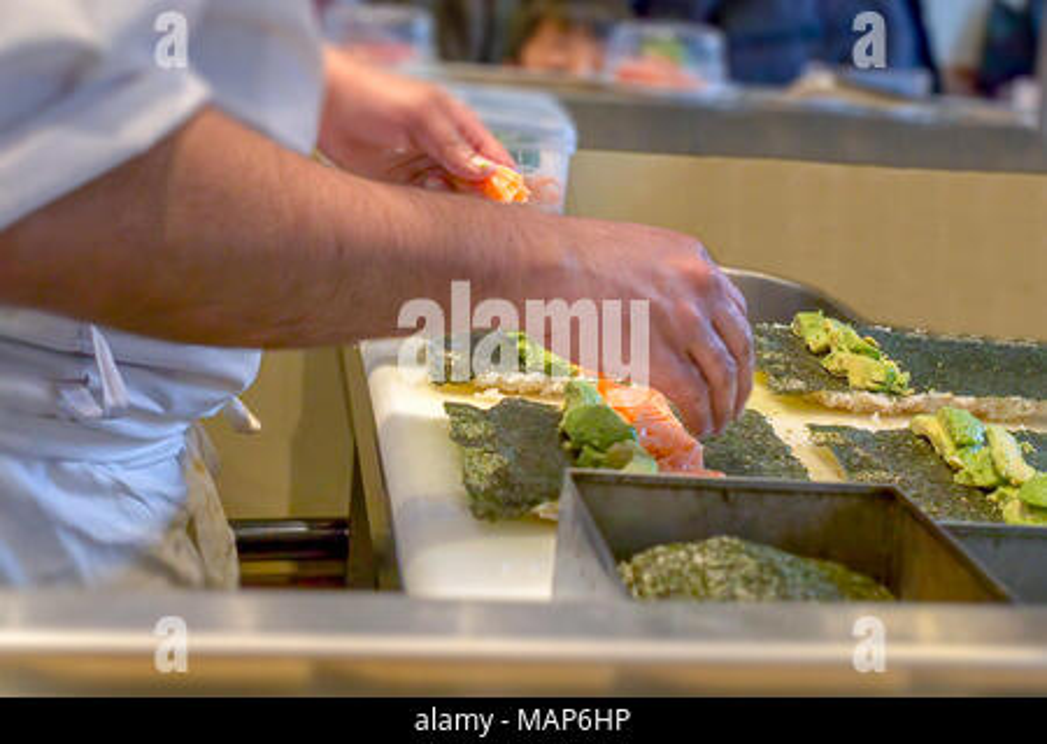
1. The salmon slice @ 657,426 and the plastic lid @ 522,115: which of them is farther from the lens?
The plastic lid.
2. the depth at the plastic container @ 529,136?
5.6 ft.
3. How much length does the salmon slice @ 657,426 have?
0.3 ft.
